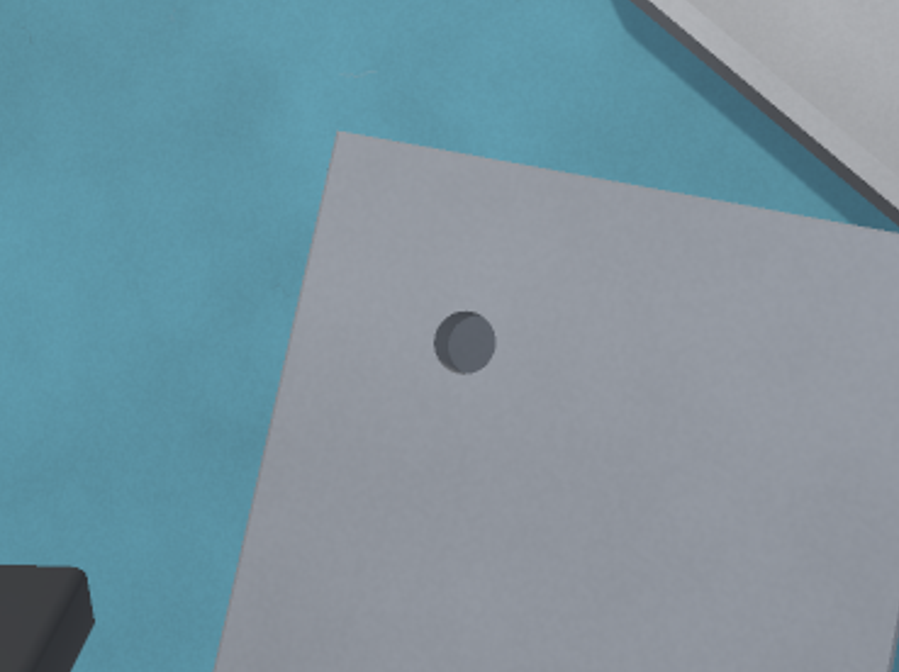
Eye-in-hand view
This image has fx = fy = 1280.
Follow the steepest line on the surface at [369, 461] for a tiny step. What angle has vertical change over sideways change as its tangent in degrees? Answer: 0
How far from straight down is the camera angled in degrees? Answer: 15
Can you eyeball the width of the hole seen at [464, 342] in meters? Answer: 0.007
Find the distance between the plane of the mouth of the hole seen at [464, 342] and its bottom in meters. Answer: 0.006
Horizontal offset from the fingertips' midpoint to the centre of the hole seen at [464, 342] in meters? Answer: 0.028
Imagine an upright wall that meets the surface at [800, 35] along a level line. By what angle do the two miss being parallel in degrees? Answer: 90
